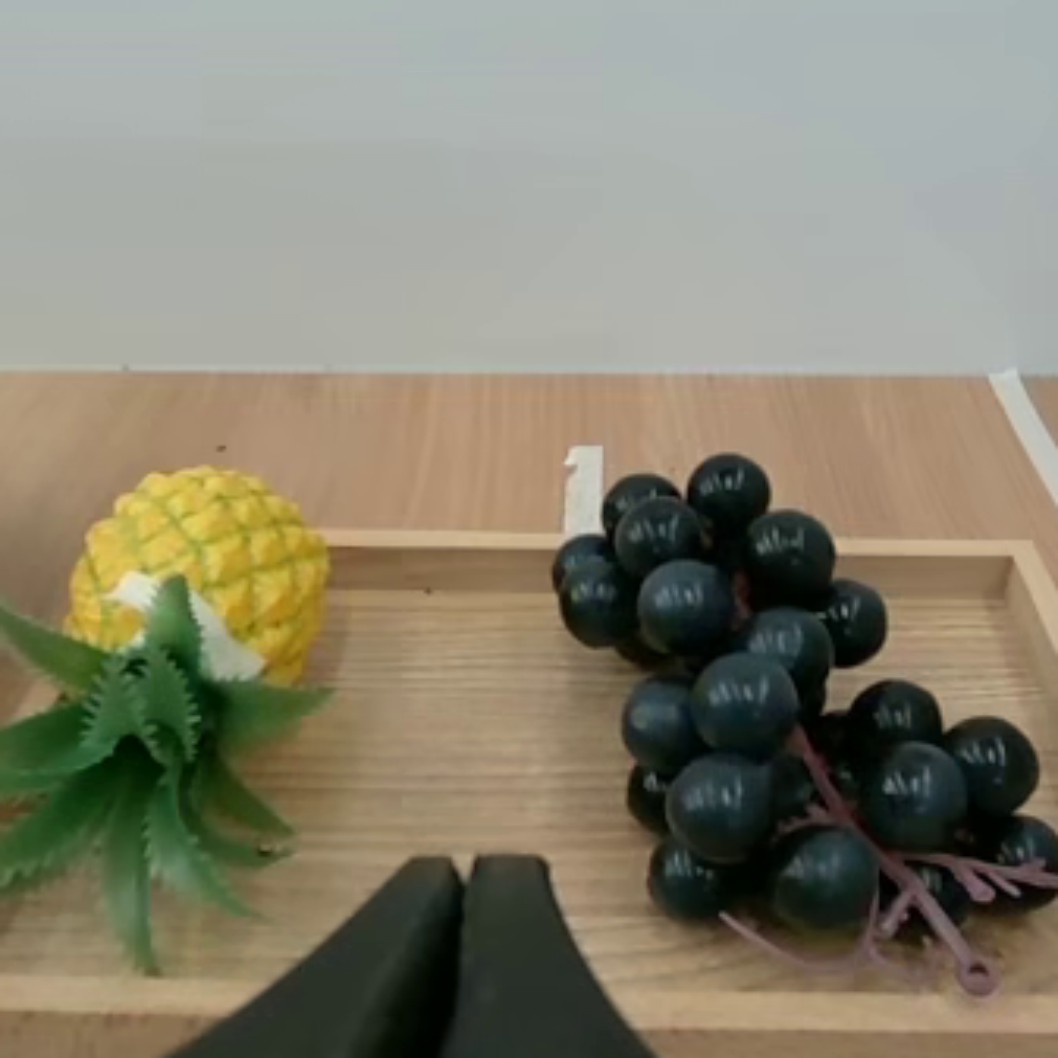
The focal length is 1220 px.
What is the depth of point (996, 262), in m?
0.46
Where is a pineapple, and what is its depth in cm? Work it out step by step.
Pixel: (208, 525)
Opposite edges: (85, 542), (322, 590)
Apparent span = sqrt((322 - 85)^2 + (590 - 542)^2) = 242 px
Physical span ≈ 5.5 cm
Distance from the camera = focal length * physical span / apparent span = 1220 * 5.5 / 242 = 27.7 cm
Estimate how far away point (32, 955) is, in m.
0.26
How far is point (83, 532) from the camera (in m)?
0.39
